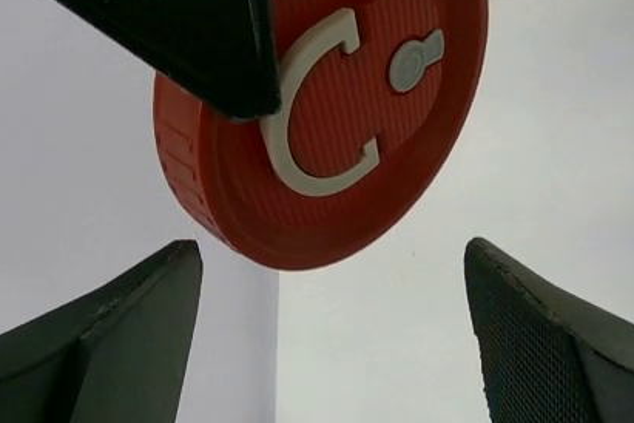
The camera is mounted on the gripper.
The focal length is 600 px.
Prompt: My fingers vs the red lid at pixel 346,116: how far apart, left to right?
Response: 0.2 in right

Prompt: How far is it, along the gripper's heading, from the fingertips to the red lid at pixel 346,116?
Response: 1.5 in

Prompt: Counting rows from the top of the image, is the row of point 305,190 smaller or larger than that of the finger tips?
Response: smaller

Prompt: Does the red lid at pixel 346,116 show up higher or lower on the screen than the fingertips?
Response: higher

